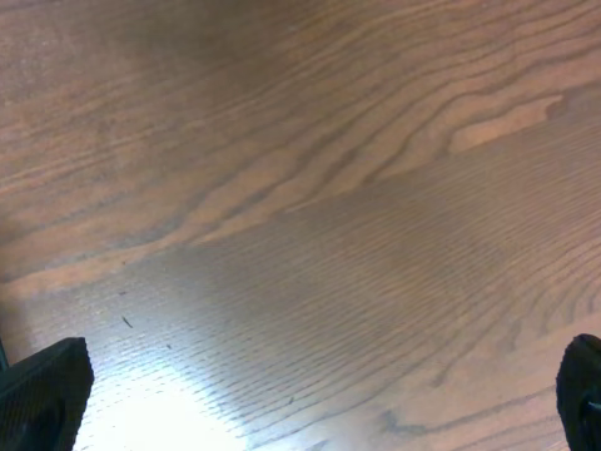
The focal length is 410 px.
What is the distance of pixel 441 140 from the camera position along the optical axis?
342mm

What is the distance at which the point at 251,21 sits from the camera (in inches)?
11.89

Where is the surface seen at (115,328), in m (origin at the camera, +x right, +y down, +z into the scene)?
(-0.133, 0.074, 0.285)

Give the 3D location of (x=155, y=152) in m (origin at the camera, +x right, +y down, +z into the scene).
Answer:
(-0.105, -0.053, 0.289)

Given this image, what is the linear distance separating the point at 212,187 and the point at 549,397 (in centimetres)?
35.2

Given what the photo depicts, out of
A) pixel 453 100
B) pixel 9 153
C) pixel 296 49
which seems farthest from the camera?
pixel 453 100

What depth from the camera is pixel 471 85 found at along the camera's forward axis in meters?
0.347

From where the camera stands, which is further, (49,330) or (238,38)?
(238,38)

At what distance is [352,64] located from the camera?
1.056 feet

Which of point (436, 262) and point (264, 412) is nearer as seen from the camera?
point (264, 412)

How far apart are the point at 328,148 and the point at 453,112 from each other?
0.114 meters

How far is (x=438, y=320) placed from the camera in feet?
1.135

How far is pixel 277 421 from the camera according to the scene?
0.315m

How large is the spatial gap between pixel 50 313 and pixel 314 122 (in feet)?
0.778

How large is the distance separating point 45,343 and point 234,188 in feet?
0.562

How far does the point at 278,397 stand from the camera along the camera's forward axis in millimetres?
315

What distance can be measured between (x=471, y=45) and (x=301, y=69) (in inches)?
5.93

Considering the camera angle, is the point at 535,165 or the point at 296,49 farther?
the point at 535,165

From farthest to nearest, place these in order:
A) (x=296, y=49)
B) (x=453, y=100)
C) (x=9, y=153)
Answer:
(x=453, y=100), (x=296, y=49), (x=9, y=153)

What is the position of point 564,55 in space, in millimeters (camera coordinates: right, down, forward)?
(234, -151, 368)

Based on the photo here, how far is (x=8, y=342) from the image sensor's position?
10.58 inches

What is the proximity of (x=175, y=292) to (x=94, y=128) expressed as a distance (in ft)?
0.427

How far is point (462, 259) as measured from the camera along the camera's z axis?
13.77 inches
